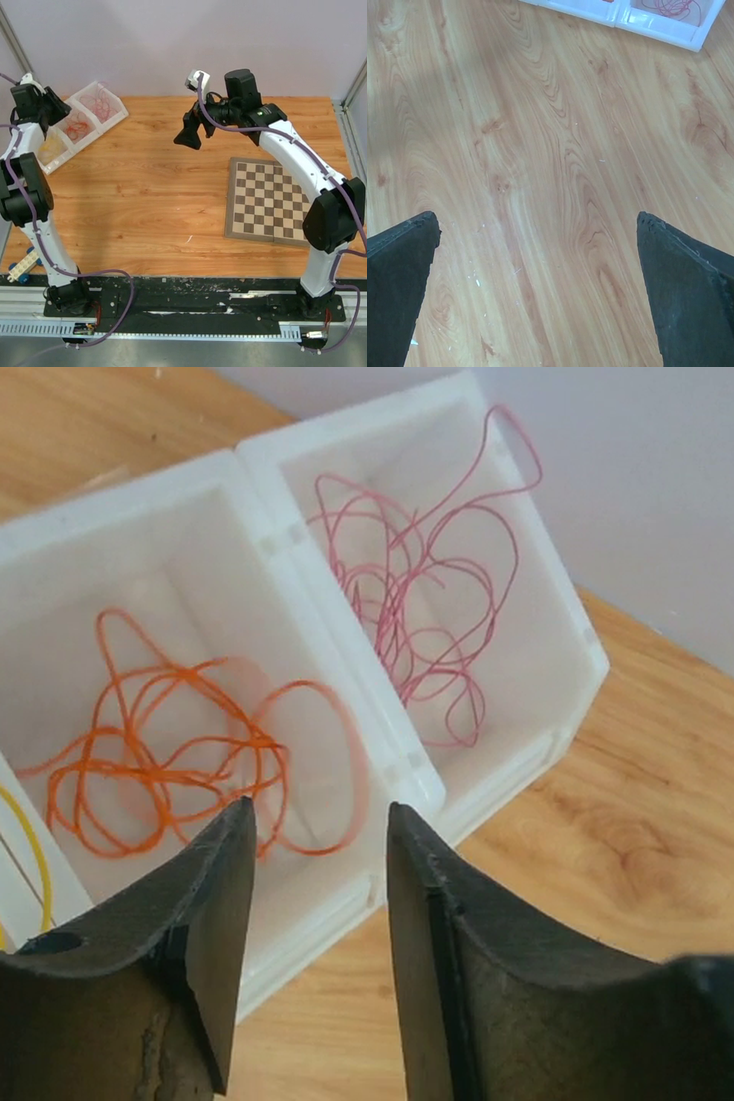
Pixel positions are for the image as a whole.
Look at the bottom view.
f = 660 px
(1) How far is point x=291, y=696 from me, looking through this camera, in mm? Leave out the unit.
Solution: 249
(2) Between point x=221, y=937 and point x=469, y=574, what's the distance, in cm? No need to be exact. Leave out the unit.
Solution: 24
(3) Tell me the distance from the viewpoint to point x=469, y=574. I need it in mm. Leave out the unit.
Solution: 309
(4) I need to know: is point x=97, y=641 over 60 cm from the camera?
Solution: No.
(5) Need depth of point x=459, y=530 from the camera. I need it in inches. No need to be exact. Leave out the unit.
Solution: 12
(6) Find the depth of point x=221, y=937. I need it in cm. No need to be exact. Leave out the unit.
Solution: 10
